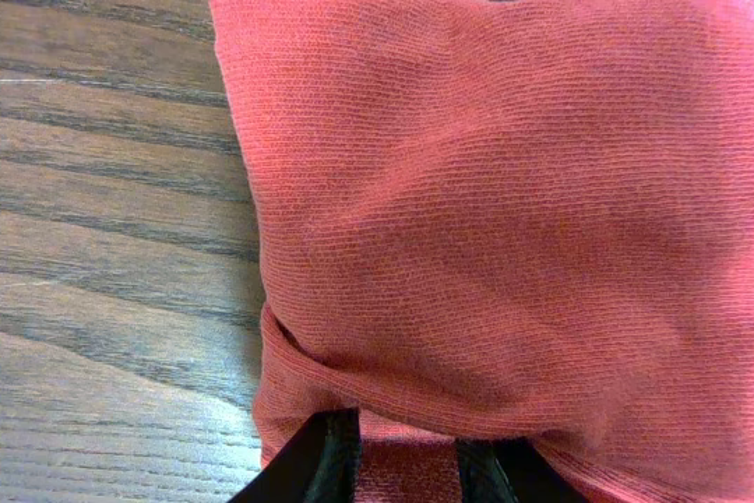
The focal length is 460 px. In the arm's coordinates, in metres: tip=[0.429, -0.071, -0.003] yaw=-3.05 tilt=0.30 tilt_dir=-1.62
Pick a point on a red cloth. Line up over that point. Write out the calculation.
Red cloth: at (550, 168)
Going straight down, the gripper lands at: (403, 412)
Gap right in the picture ≈ 0.024 m
Gap up in the picture ≈ 0.051 m
Picture right, in the arm's axes = (cos(yaw), sin(yaw)) = (cos(-3.05), sin(-3.05)) = (-0.996, -0.091)
Picture up, in the arm's axes = (-sin(yaw), cos(yaw)) = (0.091, -0.996)
Move = gap right · picture right + gap up · picture up = 0.024 · (-0.996, -0.091) + 0.051 · (0.091, -0.996) = (-0.019, -0.053) m
Target = tip + move = (0.429, -0.071) + (-0.019, -0.053) = (0.410, -0.124) m
Distance to move = √((-0.019)² + (-0.053)²) = 0.056 m
Lined up before the move (within 0.02 m)? 0.056 ≥ 0.02, so no
